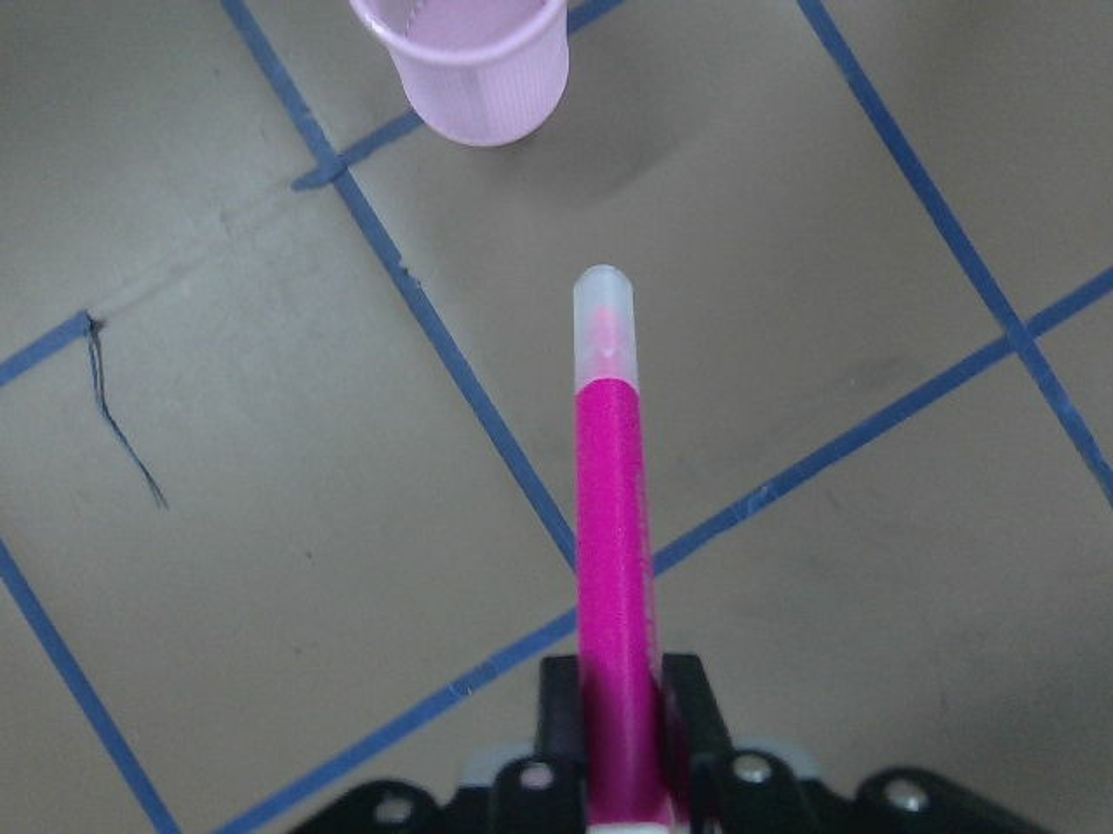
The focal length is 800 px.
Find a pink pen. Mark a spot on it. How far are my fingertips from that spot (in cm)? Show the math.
Where the fingertips would meet: at (621, 713), depth: about 16.0 cm
Pink pen: at (628, 794), depth: about 13.5 cm
Ahead = object depth - fingertip depth = 13.5 - 16.0 = -2.5 cm
Right of the fingertips: about 0.0 cm
Down from the fingertips: about 0.4 cm
Distance = sqrt(ahead^2 + right^2 + down^2) = sqrt((-2.5)^2 + 0.0^2 + 0.4^2) = 2.5 cm
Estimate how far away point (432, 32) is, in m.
0.39
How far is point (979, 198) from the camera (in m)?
0.39
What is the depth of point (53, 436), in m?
0.39
